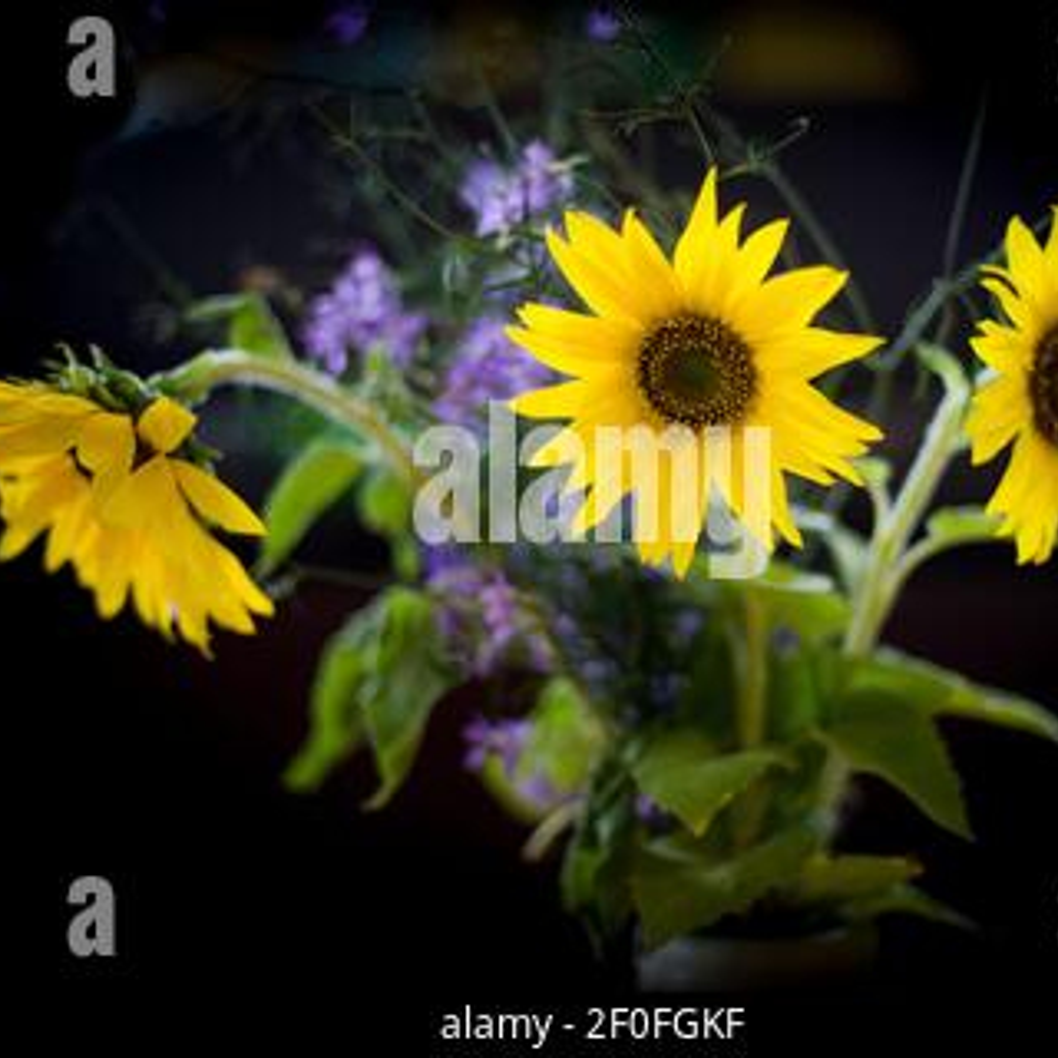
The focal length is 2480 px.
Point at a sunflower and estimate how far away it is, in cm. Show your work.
Location: (689, 375)
Endpoints: (583, 213), (795, 543)
Size in the image = sqrt((795 - 583)^2 + (543 - 213)^2) = 392 px
True size: about 12.1 cm
Distance = focal length * true size / size in the image = 2480 * 12.1 / 392 = 76.6 cm
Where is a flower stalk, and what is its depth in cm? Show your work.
Location: (907, 514)
Endpoints: (851, 656), (960, 371)
Size in the image = sqrt((960 - 851)^2 + (656 - 371)^2) = 305 px
True size: about 11.2 cm
Distance = focal length * true size / size in the image = 2480 * 11.2 / 305 = 91.1 cm
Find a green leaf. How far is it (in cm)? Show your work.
Location: (401, 686)
Endpoints: (381, 805), (414, 593)
Size in the image = sqrt((414 - 381)^2 + (805 - 593)^2) = 215 px
True size: about 8.1 cm
Distance = focal length * true size / size in the image = 2480 * 8.1 / 215 = 93.4 cm
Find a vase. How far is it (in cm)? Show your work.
Location: (758, 960)
Endpoints: (636, 970), (874, 953)
Size in the image = sqrt((874 - 636)^2 + (970 - 953)^2) = 239 px
True size: about 8.8 cm
Distance = focal length * true size / size in the image = 2480 * 8.8 / 239 = 91.3 cm
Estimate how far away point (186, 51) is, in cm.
88.2
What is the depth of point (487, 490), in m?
0.902
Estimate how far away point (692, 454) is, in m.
0.771
